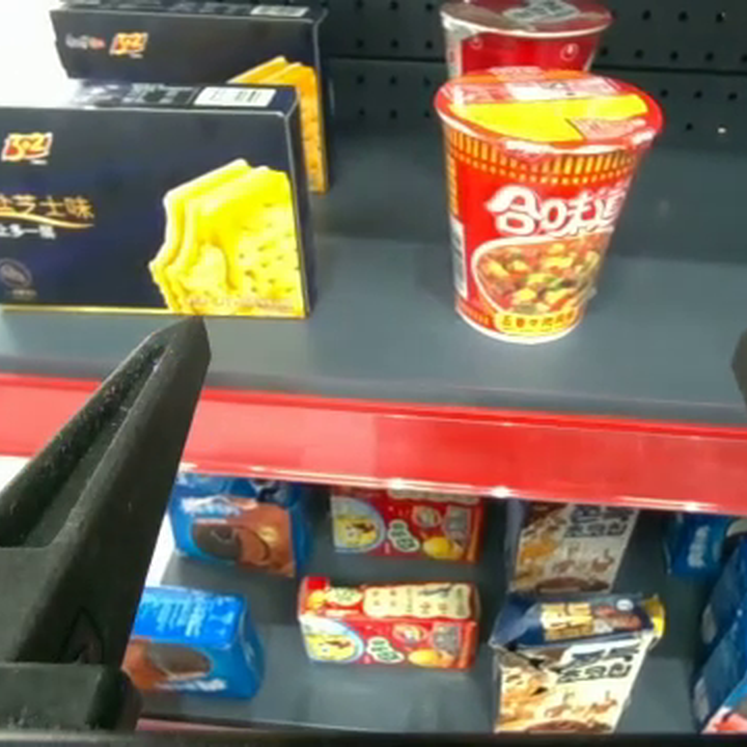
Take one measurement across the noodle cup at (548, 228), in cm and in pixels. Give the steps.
Real span ~ 11.8 cm
Edge pixels: (548, 71), (548, 339)
Span in the image = 339 - 71 = 268 px
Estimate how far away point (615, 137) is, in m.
0.25
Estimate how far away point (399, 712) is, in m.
0.56
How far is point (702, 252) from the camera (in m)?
0.38
